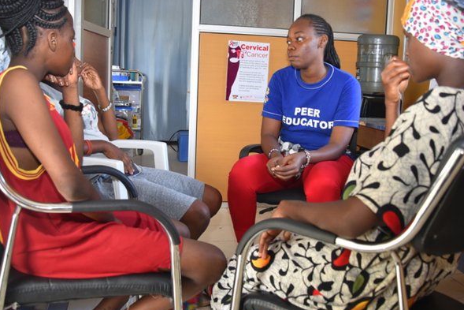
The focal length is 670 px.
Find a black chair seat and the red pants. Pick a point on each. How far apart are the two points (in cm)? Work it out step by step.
Black chair seat: pixel (74, 286), depth: about 172.1 cm
Red pants: pixel (262, 181), depth: about 254.2 cm
Offset across the image: about 55.9 cm
Depth offset = 254.2 - 172.1 = 82.1 cm
Straight-line distance = sqrt(offset across the image^2 + depth offset^2) = sqrt(55.9^2 + 82.1^2) = 99.3 cm
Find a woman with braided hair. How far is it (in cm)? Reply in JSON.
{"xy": [301, 125], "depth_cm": 268.8}
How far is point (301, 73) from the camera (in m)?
2.730
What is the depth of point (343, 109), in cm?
261.4
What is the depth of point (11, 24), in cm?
183.7
